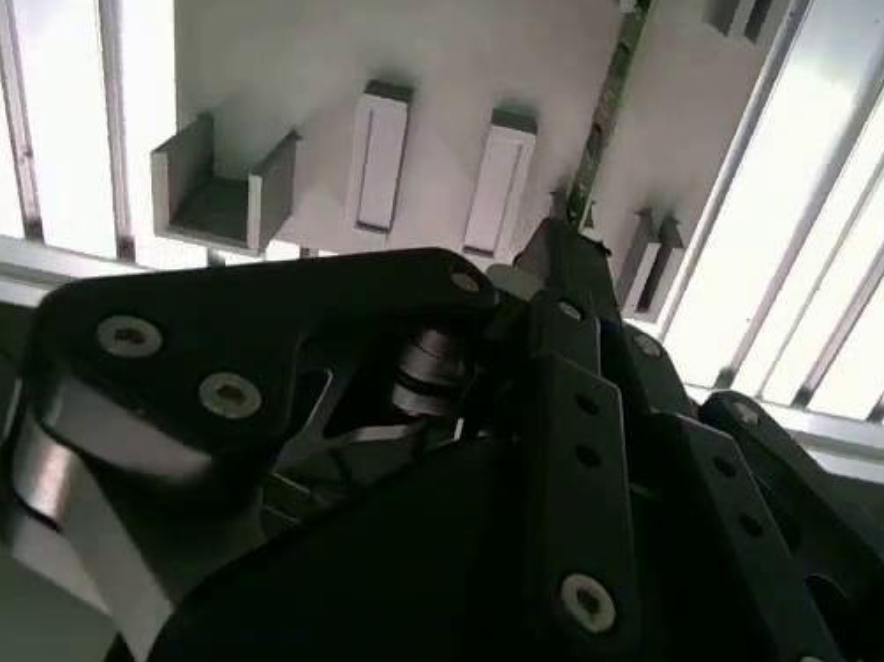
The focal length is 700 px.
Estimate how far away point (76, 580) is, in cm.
8.1
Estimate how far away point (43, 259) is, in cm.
30.8
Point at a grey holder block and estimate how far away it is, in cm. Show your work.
Pixel: (236, 215)
Edge pixels: (152, 169), (290, 197)
Size in the image = √((290 − 152)² + (197 − 169)²) = 141 px
Real size ≈ 4.8 cm
Distance from the camera = focal length × real size ÷ size in the image = 700 × 4.8 ÷ 141 = 23.8 cm
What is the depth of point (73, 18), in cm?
25.3
